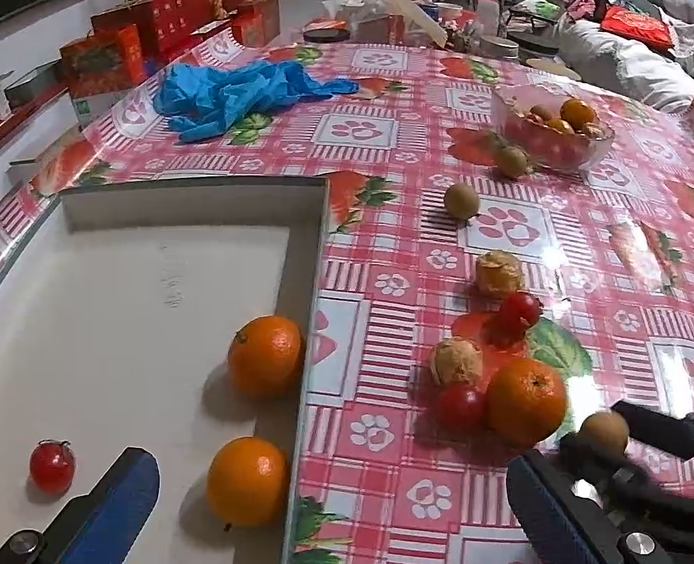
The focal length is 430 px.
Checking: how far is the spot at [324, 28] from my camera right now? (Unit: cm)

approx. 82.4 centimeters

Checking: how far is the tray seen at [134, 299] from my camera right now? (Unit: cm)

approx. 23.8 centimeters

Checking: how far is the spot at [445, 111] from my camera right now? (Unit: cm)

approx. 43.5 centimeters

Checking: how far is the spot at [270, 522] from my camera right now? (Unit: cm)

approx. 15.4 centimeters

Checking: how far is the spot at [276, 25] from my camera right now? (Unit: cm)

approx. 254.2 centimeters

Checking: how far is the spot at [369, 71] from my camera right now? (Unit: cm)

approx. 52.7 centimeters

